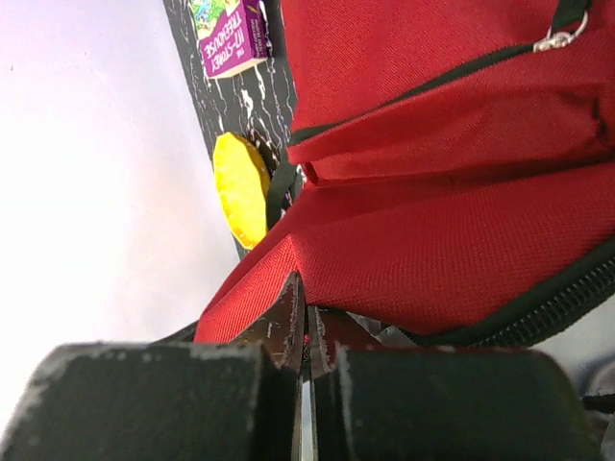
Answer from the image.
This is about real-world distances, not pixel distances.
The distance of the point at (x=56, y=107) from the point at (x=110, y=189) is about 167mm.
The range from the camera to the point at (x=21, y=298) is 622mm.
From the lens, the point at (x=241, y=34) is about 460mm away.
Measured from the camera, the closer of the point at (x=170, y=327) and the point at (x=224, y=137) is the point at (x=224, y=137).
From the point at (x=224, y=137) to the point at (x=21, y=298) it is 434mm.
The point at (x=110, y=189) has a depth from the camera of 693mm.
The point at (x=64, y=202) has a depth from the camera of 659mm.
The distance between the lens and the point at (x=56, y=107) is 660mm.
